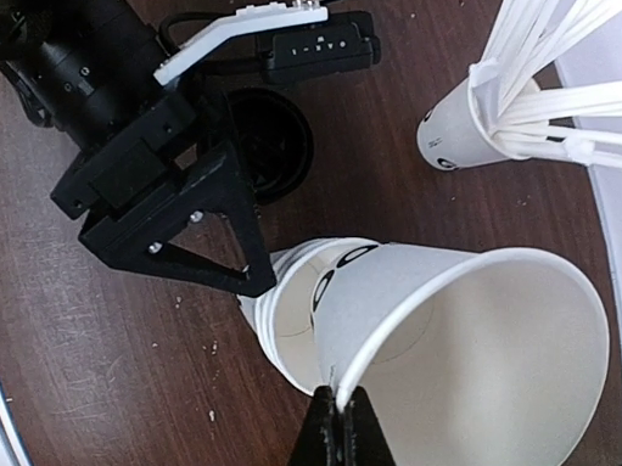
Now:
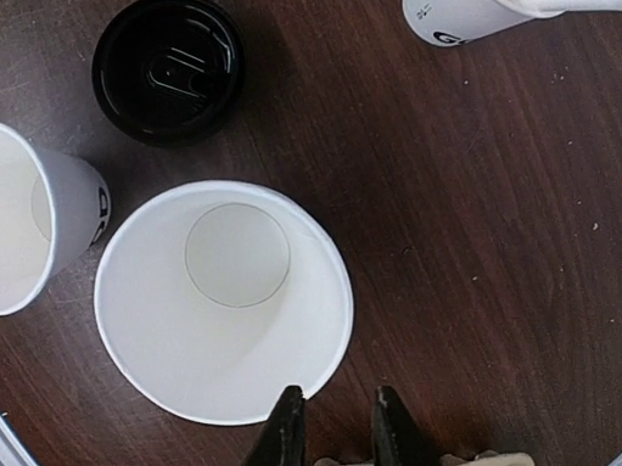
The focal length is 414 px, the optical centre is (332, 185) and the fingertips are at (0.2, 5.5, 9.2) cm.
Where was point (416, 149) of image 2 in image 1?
[411, 241]
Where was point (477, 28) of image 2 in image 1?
[470, 160]
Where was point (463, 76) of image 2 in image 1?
[452, 193]
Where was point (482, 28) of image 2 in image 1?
[473, 160]
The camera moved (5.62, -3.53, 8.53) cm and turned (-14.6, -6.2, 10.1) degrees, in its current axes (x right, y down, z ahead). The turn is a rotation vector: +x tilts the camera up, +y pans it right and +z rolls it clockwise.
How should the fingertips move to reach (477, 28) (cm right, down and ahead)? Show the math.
Same point in image 1: (470, 160)
Lens distortion: too large to triangulate
Depth by eye ≈ 22.9 cm
Right of the camera ≈ 8.8 cm
Down from the camera ≈ -9.6 cm
Offset = (right, down, depth) − fingertips = (8.8, -9.6, 22.9) − (0.2, 5.5, 9.2) = (8.6, -15.1, 13.7) cm
Would the fingertips close on that exact spot? no
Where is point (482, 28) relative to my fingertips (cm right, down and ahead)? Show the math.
Same point in image 1: (473, 160)
Lens distortion: too large to triangulate
Depth by eye ≈ 22.8 cm
Right of the camera ≈ 9.1 cm
Down from the camera ≈ -9.5 cm
Offset = (right, down, depth) − fingertips = (9.1, -9.5, 22.8) − (0.2, 5.5, 9.2) = (8.9, -15.0, 13.6) cm
Would the fingertips close on that exact spot? no
